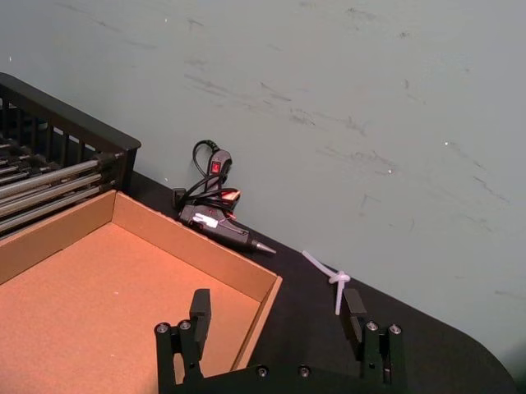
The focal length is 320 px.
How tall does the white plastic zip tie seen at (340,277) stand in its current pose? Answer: It's 0.9in tall.
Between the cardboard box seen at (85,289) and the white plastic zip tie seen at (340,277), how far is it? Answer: Roughly 10.6in.
